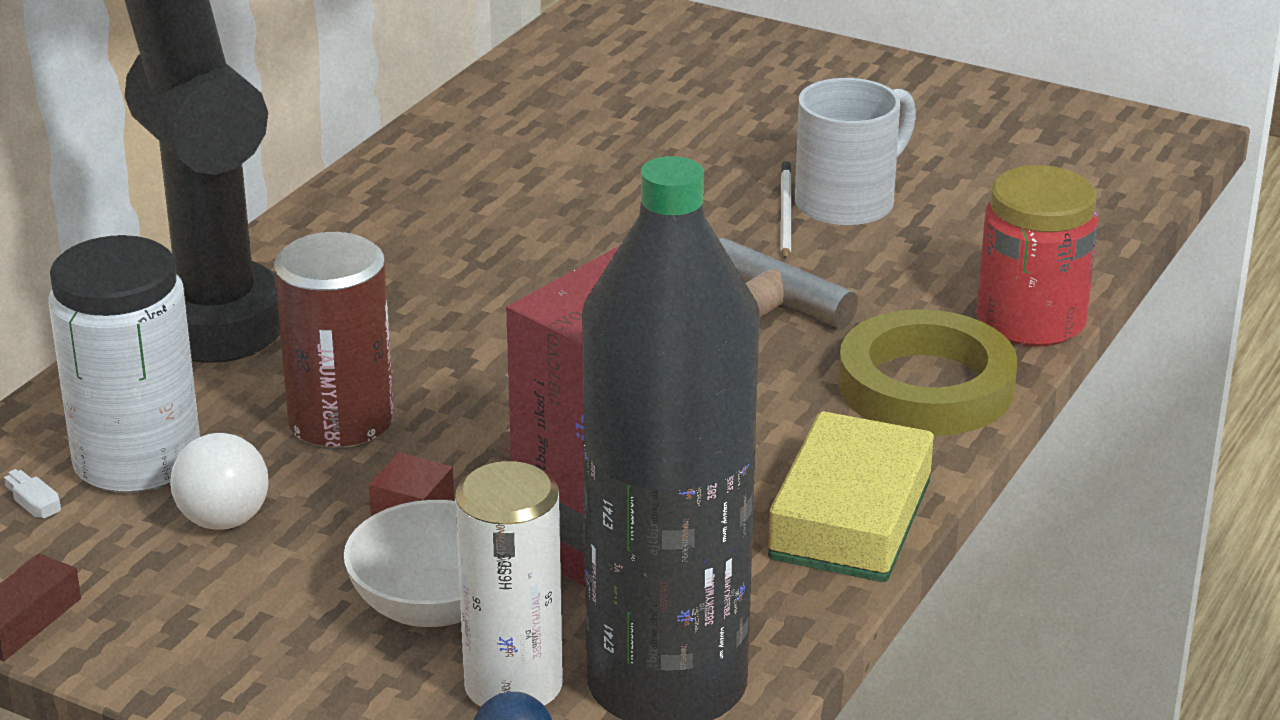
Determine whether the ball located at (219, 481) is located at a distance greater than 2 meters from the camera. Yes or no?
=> no
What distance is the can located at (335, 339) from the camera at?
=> 1.49 meters
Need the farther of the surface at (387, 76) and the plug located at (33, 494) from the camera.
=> the surface at (387, 76)
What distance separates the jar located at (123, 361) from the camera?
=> 1.44 meters
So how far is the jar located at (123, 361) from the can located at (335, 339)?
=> 0.13 meters
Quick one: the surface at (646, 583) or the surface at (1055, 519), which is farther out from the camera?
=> the surface at (1055, 519)
